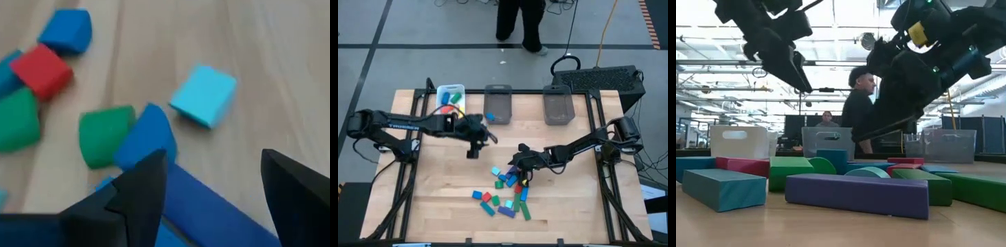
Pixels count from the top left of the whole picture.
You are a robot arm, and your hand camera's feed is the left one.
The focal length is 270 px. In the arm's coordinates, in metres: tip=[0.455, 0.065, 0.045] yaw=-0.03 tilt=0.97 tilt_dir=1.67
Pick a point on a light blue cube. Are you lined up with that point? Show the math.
Light blue cube: pixel (204, 95)
Where the gripper would land if it went straight down: (222, 194)
Offset right in the image ≈ -0.007 m
Offset up in the image ≈ 0.056 m
Image right, in the arm's axes = (cos(yaw), sin(yaw)) = (cos(-0.03), sin(-0.03)) = (1.000, -0.030)
Image up, in the arm's axes = (-sin(yaw), cos(yaw)) = (0.030, 1.000)
Move = offset right × image right + offset up × image up = -0.007 × (1.000, -0.030) + 0.056 × (0.030, 1.000) = (-0.005, 0.056) m
Target = tip + move = (0.455, 0.065) + (-0.005, 0.056) = (0.450, 0.121) m
Length of the move = √((-0.005)² + 0.056²) = 0.056 m
Lined up (within 0.02 m)? 0.056 ≥ 0.02, so no
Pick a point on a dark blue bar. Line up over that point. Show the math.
Dark blue bar: pixel (207, 215)
Where the gripper would land if it went straight down: (222, 194)
Offset right in the image ≈ -0.008 m
Offset up in the image ≈ -0.014 m
Image right, in the arm's axes = (cos(yaw), sin(yaw)) = (cos(-0.03), sin(-0.03)) = (1.000, -0.030)
Image up, in the arm's axes = (-sin(yaw), cos(yaw)) = (0.030, 1.000)
Move = offset right × image right + offset up × image up = -0.008 × (1.000, -0.030) + (-0.014) × (0.030, 1.000) = (-0.008, -0.014) m
Target = tip + move = (0.455, 0.065) + (-0.008, -0.014) = (0.447, 0.051) m
Length of the move = √((-0.008)² + (-0.014)²) = 0.016 m
Already lined up (within 0.02 m)? 0.016 < 0.02, so yes
